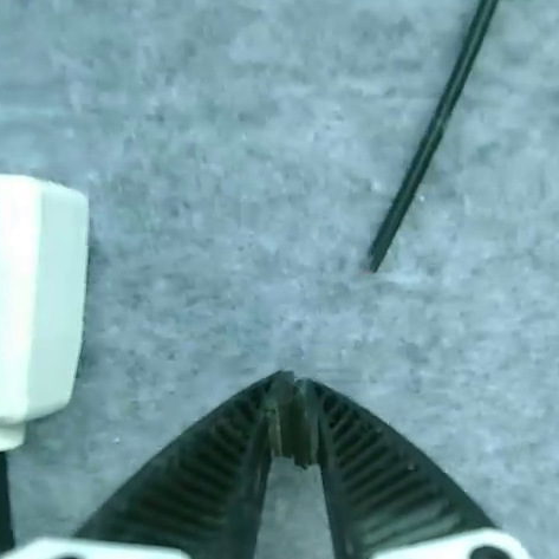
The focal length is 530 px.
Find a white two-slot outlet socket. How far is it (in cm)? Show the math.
Position in the image: (10, 231)
Endpoints: (11, 175), (11, 448)
Size in pixels = 448 - 175 = 273 px
Real size ≈ 8.3 cm
Depth = focal length × real size / size in pixels = 530 × 8.3 / 273 = 16.1 cm
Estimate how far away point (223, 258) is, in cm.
17.4
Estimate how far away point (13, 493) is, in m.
0.181
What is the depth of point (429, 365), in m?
0.167
